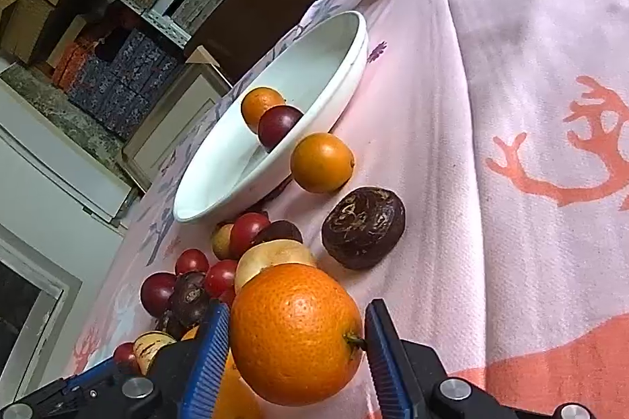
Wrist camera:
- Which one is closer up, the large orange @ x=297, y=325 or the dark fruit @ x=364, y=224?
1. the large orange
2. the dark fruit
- 1
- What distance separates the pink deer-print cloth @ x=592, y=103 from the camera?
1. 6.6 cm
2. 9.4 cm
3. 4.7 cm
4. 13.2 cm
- 4
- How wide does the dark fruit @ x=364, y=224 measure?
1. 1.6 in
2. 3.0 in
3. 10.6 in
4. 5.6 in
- 1
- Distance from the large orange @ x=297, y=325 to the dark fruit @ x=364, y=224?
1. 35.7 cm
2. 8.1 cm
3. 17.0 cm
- 2
